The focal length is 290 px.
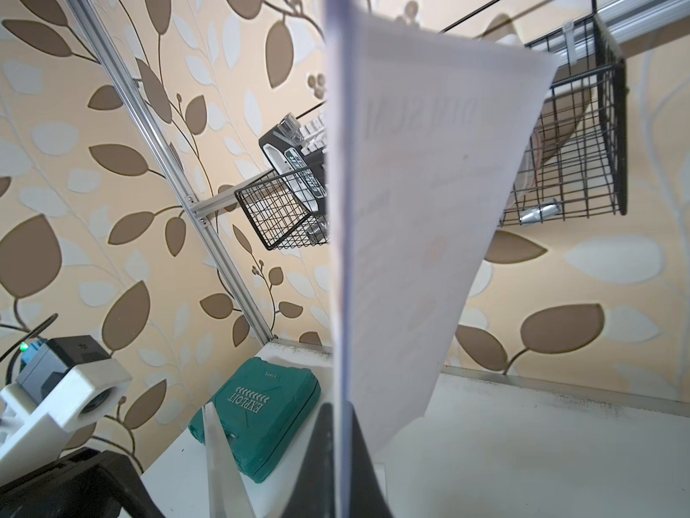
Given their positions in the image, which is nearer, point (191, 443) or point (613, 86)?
point (613, 86)

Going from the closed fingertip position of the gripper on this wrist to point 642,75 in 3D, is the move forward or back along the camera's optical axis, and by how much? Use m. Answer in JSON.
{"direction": "forward", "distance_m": 0.170}

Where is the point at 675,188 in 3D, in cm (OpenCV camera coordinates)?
(32.1, -6.4, 29.3)

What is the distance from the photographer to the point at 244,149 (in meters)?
0.569

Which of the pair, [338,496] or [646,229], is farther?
[646,229]

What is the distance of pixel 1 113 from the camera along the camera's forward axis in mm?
519

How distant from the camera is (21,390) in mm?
167

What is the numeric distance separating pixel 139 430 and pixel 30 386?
0.659 m

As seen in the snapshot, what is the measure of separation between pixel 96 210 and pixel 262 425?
565 mm

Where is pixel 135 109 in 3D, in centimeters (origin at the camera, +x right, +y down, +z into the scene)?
(-50.0, -33.2, 66.1)

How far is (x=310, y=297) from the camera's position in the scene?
0.705 metres

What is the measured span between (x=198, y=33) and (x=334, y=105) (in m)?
0.610

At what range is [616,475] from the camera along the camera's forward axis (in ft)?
1.095

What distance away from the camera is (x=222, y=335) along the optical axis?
82.8cm

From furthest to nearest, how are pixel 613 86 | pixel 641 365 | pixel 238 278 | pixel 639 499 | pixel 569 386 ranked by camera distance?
1. pixel 238 278
2. pixel 569 386
3. pixel 641 365
4. pixel 639 499
5. pixel 613 86

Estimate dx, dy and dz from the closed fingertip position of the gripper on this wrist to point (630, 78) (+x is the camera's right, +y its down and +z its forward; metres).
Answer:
(0.262, -0.203, 0.174)

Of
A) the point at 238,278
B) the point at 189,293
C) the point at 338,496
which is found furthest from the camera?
the point at 238,278

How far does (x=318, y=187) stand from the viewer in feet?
1.204

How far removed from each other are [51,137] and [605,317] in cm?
100.3

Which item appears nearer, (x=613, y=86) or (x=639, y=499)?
(x=613, y=86)

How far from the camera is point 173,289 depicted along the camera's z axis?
73.4cm

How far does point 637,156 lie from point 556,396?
309 millimetres

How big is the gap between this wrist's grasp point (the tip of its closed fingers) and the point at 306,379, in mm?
527

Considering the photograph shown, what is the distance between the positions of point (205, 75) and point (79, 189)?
36.8 centimetres

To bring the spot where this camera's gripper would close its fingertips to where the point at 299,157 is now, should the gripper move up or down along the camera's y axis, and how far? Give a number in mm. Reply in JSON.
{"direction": "up", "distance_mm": 162}

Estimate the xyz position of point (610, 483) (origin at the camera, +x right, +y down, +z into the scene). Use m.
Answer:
(0.288, 0.228, 0.330)

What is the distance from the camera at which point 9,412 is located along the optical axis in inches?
6.65
